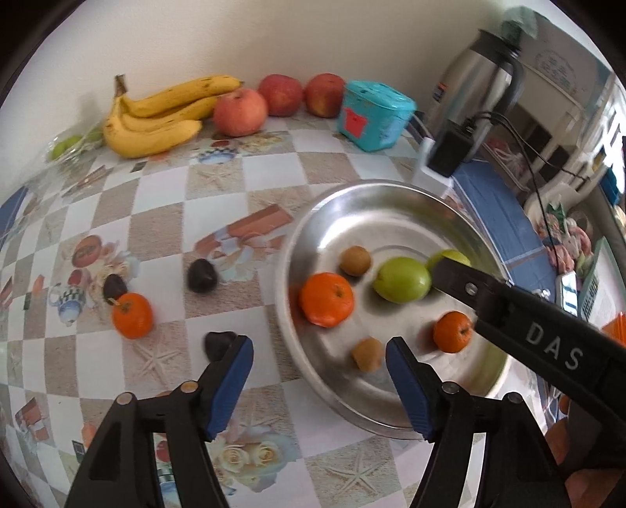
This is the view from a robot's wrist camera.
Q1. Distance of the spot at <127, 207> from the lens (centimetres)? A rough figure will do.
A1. It's 20 centimetres away.

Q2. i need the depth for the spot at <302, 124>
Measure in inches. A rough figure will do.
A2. 12 inches.

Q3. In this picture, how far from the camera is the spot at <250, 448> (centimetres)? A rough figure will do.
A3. Around 13 centimetres.

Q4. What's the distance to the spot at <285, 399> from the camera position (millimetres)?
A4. I'd estimate 157 millimetres.

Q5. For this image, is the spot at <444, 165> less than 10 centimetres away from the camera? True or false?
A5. False.

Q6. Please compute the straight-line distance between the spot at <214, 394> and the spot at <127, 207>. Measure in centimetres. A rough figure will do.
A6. That's roughly 25 centimetres.

